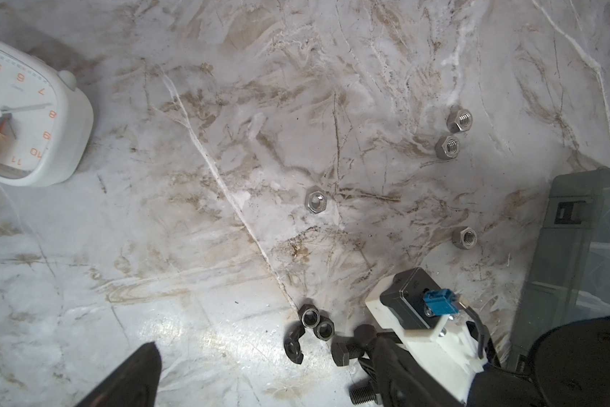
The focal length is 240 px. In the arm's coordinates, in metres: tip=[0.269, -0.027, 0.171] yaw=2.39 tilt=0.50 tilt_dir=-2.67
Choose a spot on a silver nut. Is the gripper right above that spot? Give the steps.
Silver nut: pixel (464, 238)
Where the gripper would land: (237, 271)
Error right in the image ≈ 0.281 m
Error up in the image ≈ 0.027 m
Image right, in the arm's axes = (cos(yaw), sin(yaw)) = (cos(2.39), sin(2.39)) = (-0.731, 0.683)
Image up, in the arm's axes = (-sin(yaw), cos(yaw)) = (-0.683, -0.731)
Move = error right × image right + error up × image up = 0.281 × (-0.731, 0.683) + 0.027 × (-0.683, -0.731) = (-0.224, 0.172) m
Target = tip + move = (0.269, -0.027) + (-0.224, 0.172) = (0.045, 0.145) m
Length of the move = √((-0.224)² + 0.172²) = 0.282 m
Lined up (within 0.02 m)? 0.282 ≥ 0.02, so no
